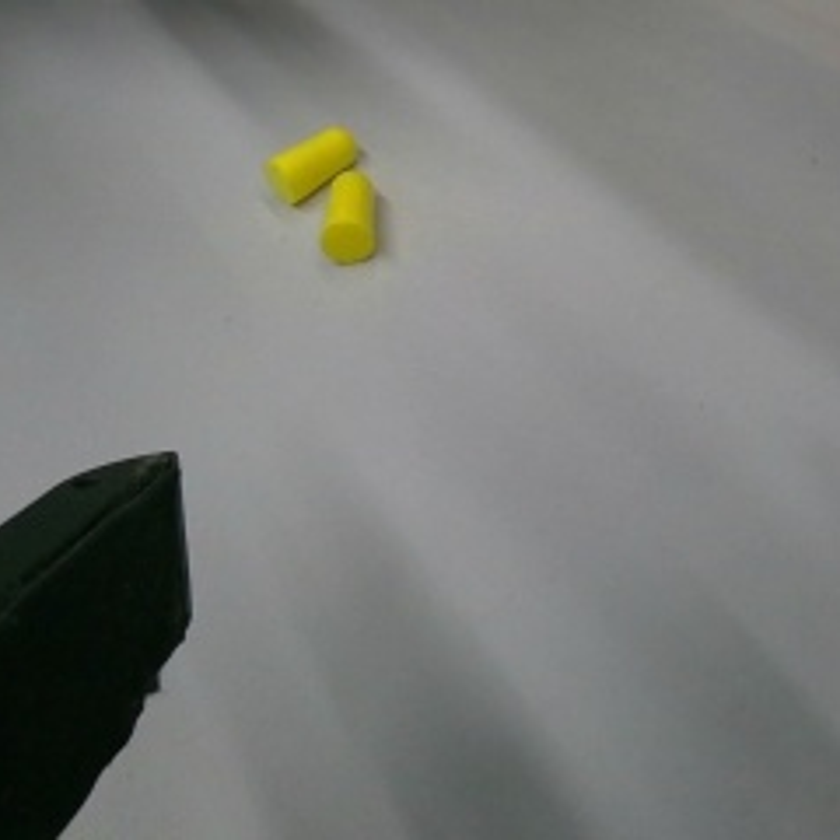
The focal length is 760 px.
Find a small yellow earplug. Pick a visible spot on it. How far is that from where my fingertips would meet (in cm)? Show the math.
Where the fingertips would meet: pixel (538, 464), depth ≈ 11.2 cm
Small yellow earplug: pixel (316, 159), depth ≈ 19.6 cm
Ahead = object depth - fingertip depth = 19.6 - 11.2 = 8.4 cm
Right of the fingertips ≈ -5.0 cm
Down from the fingertips ≈ -7.4 cm
Straight-line distance = √(ahead² + right² + down²) = √(8.4² + (-5.0)² + (-7.4)²) = 12.3 cm
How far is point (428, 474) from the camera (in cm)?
14.9
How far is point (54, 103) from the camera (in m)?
0.244
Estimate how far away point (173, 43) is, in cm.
25.6
